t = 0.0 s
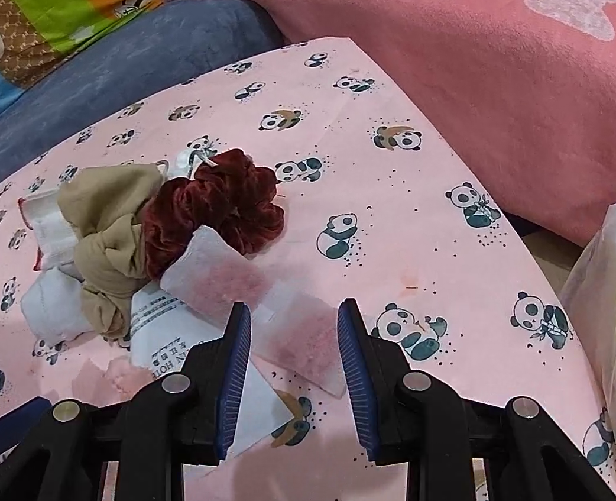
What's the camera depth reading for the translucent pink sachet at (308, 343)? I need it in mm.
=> Approximately 178 millimeters
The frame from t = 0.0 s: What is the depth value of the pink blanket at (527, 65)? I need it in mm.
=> Approximately 269 millimeters
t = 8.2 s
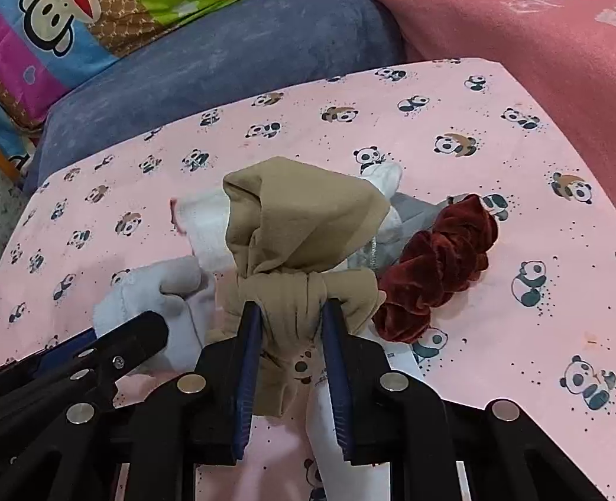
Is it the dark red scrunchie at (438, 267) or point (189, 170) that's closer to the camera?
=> The dark red scrunchie at (438, 267)
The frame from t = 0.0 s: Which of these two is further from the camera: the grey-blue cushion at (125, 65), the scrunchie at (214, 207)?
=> The grey-blue cushion
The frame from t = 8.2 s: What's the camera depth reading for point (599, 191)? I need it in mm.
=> Approximately 207 millimeters
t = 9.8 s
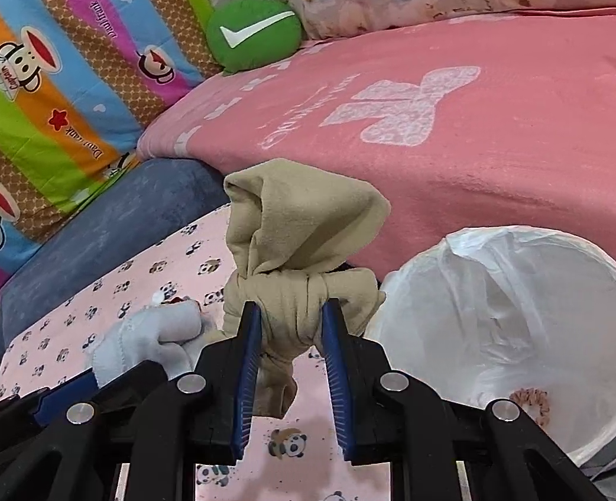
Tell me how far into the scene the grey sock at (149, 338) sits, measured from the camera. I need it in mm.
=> Approximately 149 millimeters
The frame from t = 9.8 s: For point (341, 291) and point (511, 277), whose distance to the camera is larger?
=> Point (511, 277)
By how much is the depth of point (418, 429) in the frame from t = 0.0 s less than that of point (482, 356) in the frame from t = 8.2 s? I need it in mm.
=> 105 millimeters
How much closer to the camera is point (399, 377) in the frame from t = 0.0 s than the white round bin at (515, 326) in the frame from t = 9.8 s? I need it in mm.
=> 298 millimeters
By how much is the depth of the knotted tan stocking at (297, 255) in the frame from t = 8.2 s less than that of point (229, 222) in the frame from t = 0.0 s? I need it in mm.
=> 66 millimeters
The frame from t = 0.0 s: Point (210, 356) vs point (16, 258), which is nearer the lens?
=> Point (210, 356)
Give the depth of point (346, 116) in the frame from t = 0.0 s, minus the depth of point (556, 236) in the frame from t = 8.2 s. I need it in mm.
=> 76 millimeters
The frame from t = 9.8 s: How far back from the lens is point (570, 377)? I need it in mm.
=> Approximately 331 millimeters
